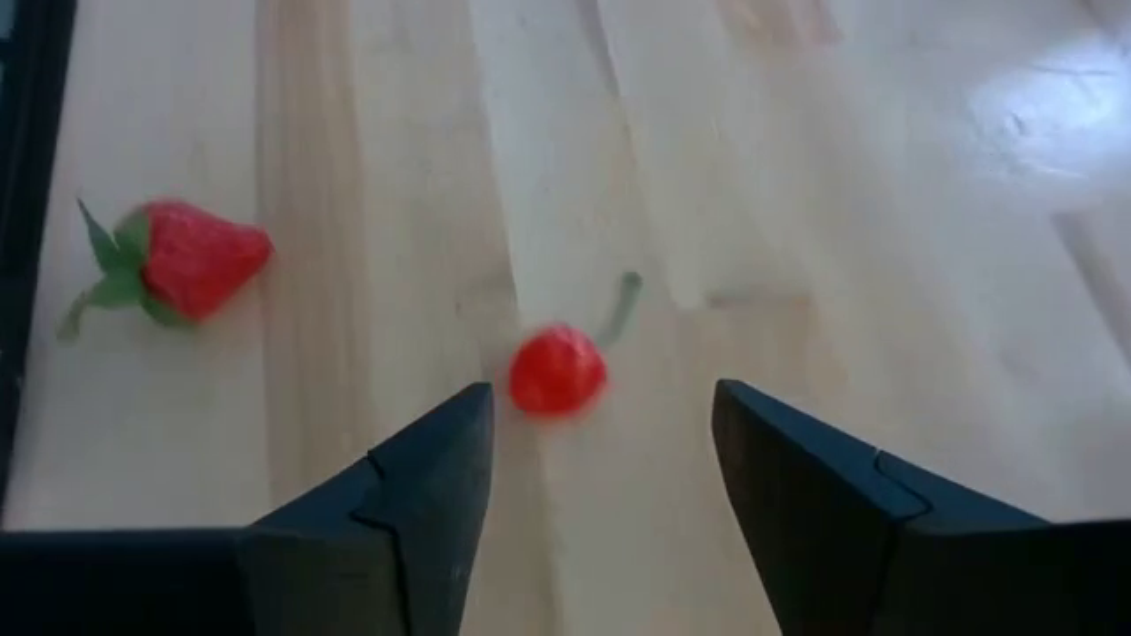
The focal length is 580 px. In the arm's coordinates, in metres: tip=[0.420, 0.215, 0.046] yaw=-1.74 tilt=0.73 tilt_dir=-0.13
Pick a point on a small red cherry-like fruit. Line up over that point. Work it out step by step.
Small red cherry-like fruit: pixel (557, 370)
Spot straight below the gripper: (610, 449)
Gap right in the image ~ -0.014 m
Gap up in the image ~ 0.017 m
Image right, in the arm's axes = (cos(yaw), sin(yaw)) = (cos(-1.74), sin(-1.74)) = (-0.168, -0.986)
Image up, in the arm's axes = (-sin(yaw), cos(yaw)) = (0.986, -0.168)
Move = gap right * image right + gap up * image up = -0.014 * (-0.168, -0.986) + 0.017 * (0.986, -0.168) = (0.019, 0.011) m
New position = tip + move = (0.420, 0.215) + (0.019, 0.011) = (0.439, 0.226) m
Distance to move = sqrt(0.019**2 + 0.011**2) = 0.022 m
Lined up before the move (within 0.02 m)? 0.022 >= 0.02, so no
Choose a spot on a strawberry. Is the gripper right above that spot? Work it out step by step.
Strawberry: pixel (177, 262)
Spot straight below the gripper: (610, 449)
Gap right in the image ~ -0.111 m
Gap up in the image ~ 0.043 m
Image right, in the arm's axes = (cos(yaw), sin(yaw)) = (cos(-1.74), sin(-1.74)) = (-0.168, -0.986)
Image up, in the arm's axes = (-sin(yaw), cos(yaw)) = (0.986, -0.168)
Move = gap right * image right + gap up * image up = -0.111 * (-0.168, -0.986) + 0.043 * (0.986, -0.168) = (0.061, 0.102) m
New position = tip + move = (0.420, 0.215) + (0.061, 0.102) = (0.481, 0.317) m
Distance to move = sqrt(0.061**2 + 0.102**2) = 0.119 m
Lined up (within 0.02 m)? 0.119 >= 0.02, so no
